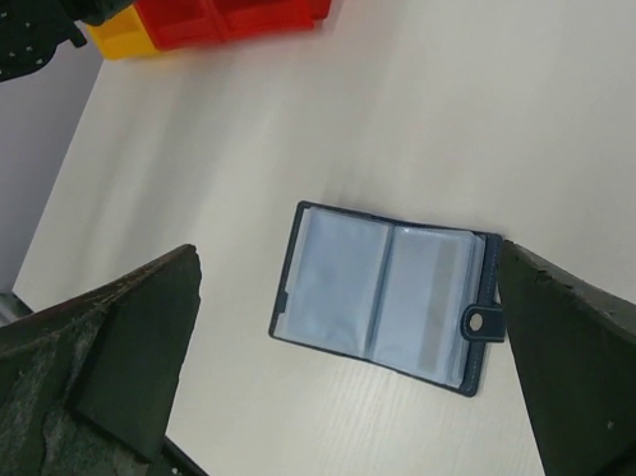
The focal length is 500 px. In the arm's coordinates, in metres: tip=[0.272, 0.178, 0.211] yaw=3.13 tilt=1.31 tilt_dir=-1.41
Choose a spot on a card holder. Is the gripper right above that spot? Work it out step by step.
Card holder: at (378, 290)
Going straight down, the gripper lands at: (532, 323)
Gap right in the picture: about -0.102 m
Gap up in the picture: about 0.029 m
Picture right, in the arm's axes = (cos(yaw), sin(yaw)) = (cos(3.13), sin(3.13)) = (-1.000, 0.012)
Picture up, in the arm's axes = (-sin(yaw), cos(yaw)) = (-0.012, -1.000)
Move = gap right * picture right + gap up * picture up = -0.102 * (-1.000, 0.012) + 0.029 * (-0.012, -1.000) = (0.102, -0.030) m
Goal = tip + move = (0.272, 0.178) + (0.102, -0.030) = (0.374, 0.148) m
Distance to move = sqrt(0.102^2 + (-0.030)^2) = 0.106 m
Lined up (within 0.02 m)? 0.106 >= 0.02, so no
